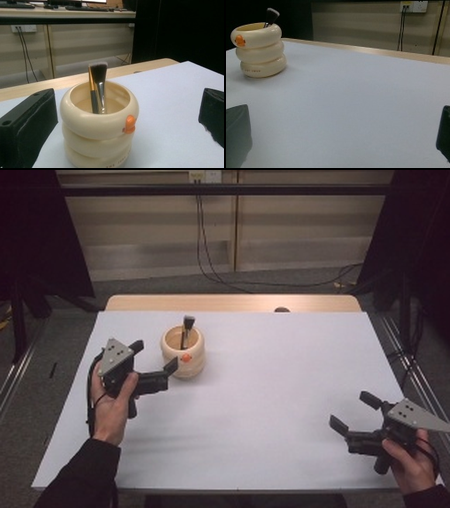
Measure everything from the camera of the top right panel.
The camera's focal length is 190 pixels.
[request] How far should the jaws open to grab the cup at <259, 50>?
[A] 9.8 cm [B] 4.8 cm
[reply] A
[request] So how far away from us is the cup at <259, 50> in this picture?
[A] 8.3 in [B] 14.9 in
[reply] B
